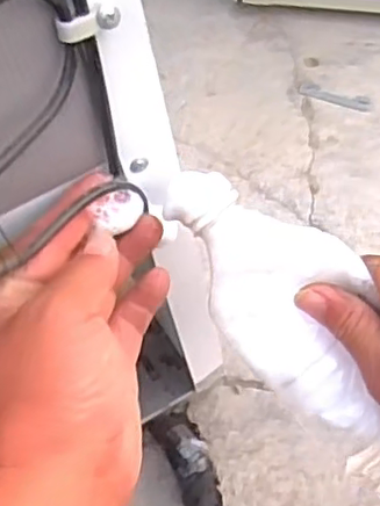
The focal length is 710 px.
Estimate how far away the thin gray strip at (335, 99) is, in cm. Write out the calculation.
Edges: (299, 88), (372, 106)
True size: about 9.2 cm
Size in pixels = sqrt((372 - 299)^2 + (106 - 88)^2) = 75 px
Depth = focal length * true size / size in pixels = 710 * 9.2 / 75 = 87.1 cm
